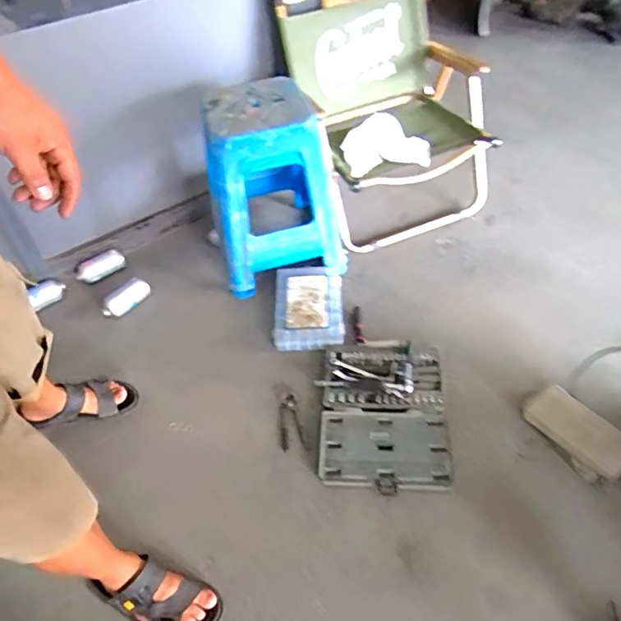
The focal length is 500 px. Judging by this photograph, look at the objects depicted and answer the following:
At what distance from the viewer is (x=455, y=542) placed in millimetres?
1024

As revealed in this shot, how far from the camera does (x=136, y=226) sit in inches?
66.62

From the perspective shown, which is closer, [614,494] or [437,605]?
[437,605]

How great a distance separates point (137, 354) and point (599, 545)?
1221 mm

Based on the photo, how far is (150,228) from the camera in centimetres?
169.0

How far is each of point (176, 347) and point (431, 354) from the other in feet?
2.381

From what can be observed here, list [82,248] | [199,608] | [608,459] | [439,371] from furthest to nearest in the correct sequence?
[82,248] > [439,371] > [608,459] > [199,608]

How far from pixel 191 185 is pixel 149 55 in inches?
21.54

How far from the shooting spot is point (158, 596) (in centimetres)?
92.9

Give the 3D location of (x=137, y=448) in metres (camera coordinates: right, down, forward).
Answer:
(-0.408, 0.325, 1.183)

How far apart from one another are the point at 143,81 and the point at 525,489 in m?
1.799

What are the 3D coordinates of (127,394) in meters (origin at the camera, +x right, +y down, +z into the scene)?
(-0.445, 0.205, 1.220)

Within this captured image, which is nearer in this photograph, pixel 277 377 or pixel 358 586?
pixel 358 586

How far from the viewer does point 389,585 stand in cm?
98.2

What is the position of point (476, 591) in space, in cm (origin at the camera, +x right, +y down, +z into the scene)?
(31.8, 54.1, 96.4)

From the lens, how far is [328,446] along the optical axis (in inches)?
45.57

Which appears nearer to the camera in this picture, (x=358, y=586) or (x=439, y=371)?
(x=358, y=586)

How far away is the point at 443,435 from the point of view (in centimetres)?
116.5

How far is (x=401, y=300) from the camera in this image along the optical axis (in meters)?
1.491

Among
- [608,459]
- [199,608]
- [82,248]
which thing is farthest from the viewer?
[82,248]

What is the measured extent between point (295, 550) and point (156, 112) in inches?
59.79

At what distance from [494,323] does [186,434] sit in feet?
2.944

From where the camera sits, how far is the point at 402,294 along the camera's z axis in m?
1.509
